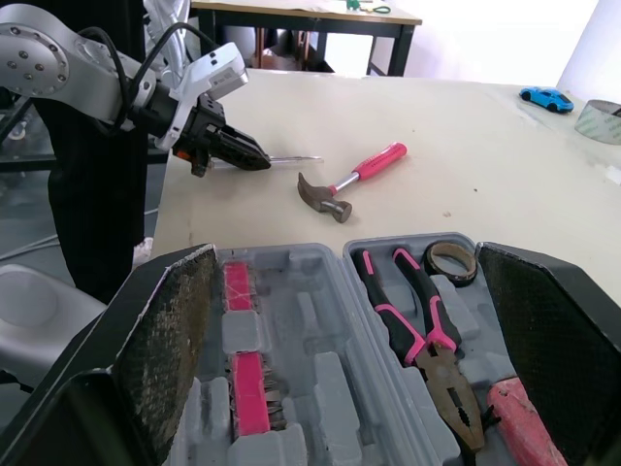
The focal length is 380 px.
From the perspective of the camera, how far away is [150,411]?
62mm

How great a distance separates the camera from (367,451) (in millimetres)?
194

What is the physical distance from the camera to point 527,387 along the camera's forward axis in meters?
0.08

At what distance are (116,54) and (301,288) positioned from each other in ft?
0.82

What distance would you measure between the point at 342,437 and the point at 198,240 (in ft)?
0.66

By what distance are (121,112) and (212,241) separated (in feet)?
0.48

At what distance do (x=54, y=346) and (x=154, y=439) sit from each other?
0.37 m

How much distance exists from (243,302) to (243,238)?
88mm

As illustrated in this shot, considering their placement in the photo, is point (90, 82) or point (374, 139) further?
point (374, 139)

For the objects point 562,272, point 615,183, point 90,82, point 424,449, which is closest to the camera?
point 562,272

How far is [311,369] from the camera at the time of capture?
23.0cm

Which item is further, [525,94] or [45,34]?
[525,94]

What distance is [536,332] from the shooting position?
2.96 inches

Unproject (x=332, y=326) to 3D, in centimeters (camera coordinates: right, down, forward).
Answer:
(1.4, 6.0, 25.2)

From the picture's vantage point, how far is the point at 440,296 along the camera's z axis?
0.902 feet

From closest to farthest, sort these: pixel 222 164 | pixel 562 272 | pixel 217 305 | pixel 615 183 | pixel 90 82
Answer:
pixel 562 272
pixel 217 305
pixel 90 82
pixel 222 164
pixel 615 183

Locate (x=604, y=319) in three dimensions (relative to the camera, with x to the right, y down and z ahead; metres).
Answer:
(0.048, 0.014, 0.061)

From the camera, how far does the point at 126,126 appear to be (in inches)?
13.80

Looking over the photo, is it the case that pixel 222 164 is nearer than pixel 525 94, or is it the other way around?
pixel 222 164

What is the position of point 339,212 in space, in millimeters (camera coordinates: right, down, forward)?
(26, -23, 353)

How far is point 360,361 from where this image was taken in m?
0.23

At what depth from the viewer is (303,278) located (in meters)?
0.29

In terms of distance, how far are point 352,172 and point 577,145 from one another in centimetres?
40.3
